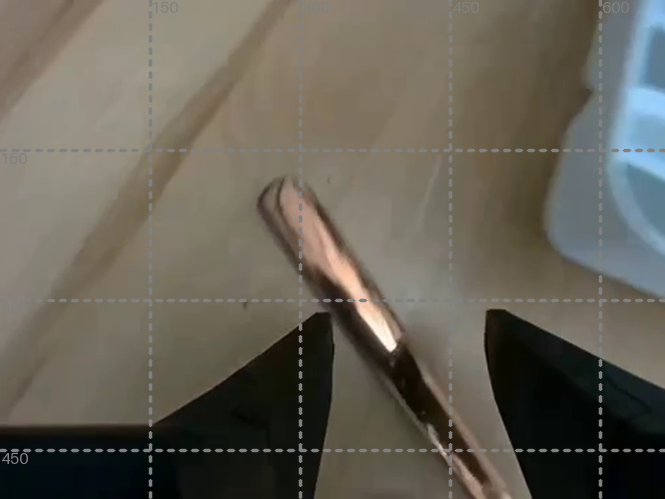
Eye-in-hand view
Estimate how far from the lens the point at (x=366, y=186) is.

14.0 centimetres.

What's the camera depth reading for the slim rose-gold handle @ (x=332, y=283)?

13.2 centimetres.

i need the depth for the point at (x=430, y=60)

15.3 centimetres.

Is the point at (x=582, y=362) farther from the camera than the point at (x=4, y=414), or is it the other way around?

The point at (x=4, y=414).

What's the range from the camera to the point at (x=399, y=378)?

12.8 centimetres.

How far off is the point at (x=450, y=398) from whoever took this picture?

12.9 centimetres.

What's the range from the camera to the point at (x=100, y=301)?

12.5 centimetres.

